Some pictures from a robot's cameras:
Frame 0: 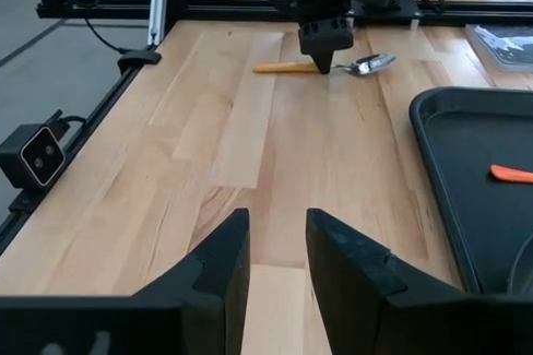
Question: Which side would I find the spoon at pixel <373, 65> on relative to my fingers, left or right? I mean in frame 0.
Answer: Horizontally, the spoon at pixel <373, 65> is offset from the gripper to the right.

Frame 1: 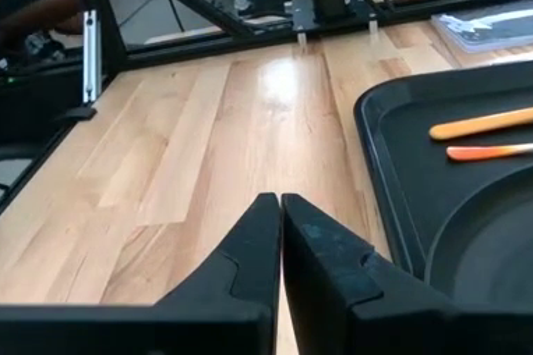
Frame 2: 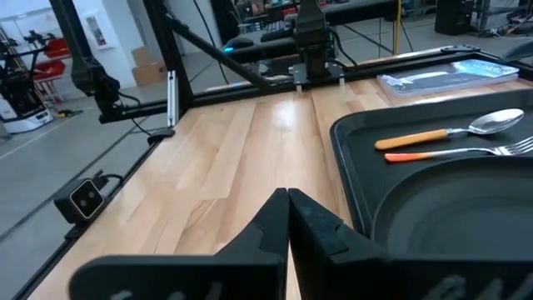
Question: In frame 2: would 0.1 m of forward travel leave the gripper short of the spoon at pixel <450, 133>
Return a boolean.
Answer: true

